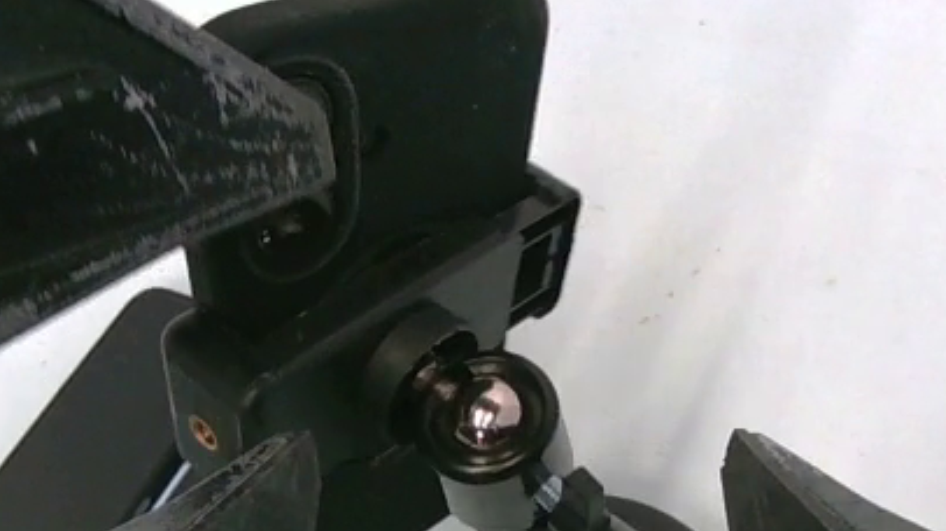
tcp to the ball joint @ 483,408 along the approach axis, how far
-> 15 millimetres
